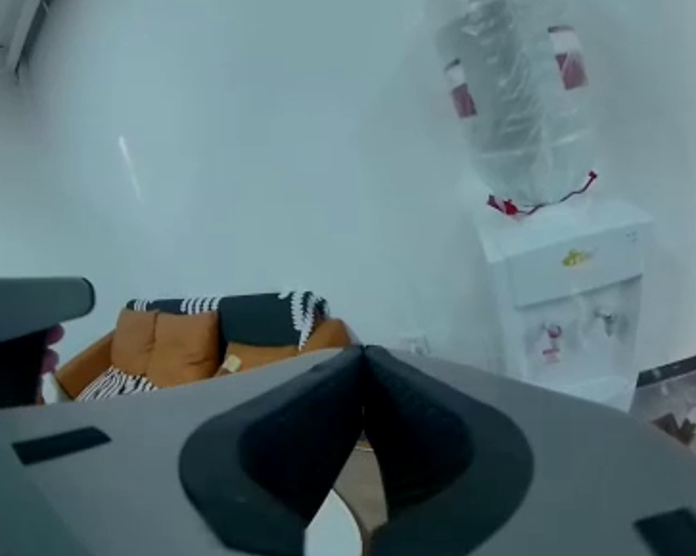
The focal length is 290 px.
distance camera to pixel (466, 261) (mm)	787
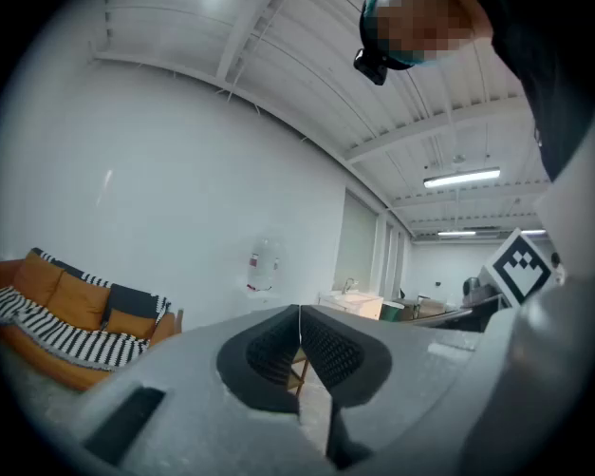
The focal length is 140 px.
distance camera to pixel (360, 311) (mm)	1555
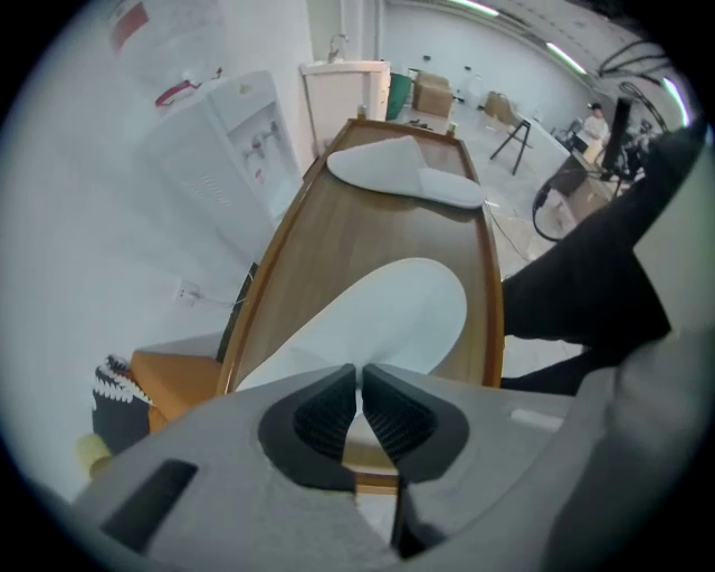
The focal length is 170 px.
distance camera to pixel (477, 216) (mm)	237
